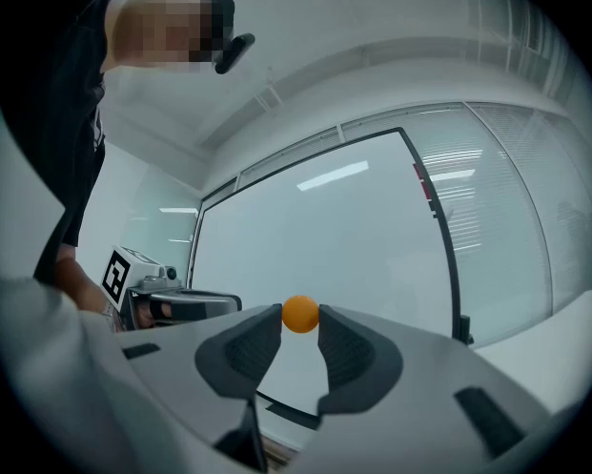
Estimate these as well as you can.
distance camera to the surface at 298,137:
1.12 m
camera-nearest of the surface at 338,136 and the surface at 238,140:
the surface at 338,136
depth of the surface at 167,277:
0.17 m
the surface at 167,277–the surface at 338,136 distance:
1.27 m
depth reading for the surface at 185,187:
1.72 m
